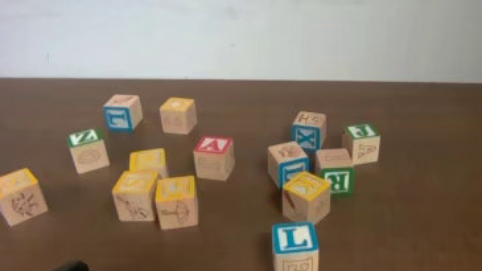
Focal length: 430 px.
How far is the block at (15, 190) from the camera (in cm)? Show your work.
True size ≈ 4.0 cm
Edges: (9, 174), (27, 218)
Size in pixels = √((27 - 9)² + (218 - 174)²) = 48 px
Depth = focal length · true size / size in pixels = 430 · 4.0 / 48 = 35.8 cm
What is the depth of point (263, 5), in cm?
58.1
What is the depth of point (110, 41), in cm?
60.3
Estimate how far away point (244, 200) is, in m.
0.39
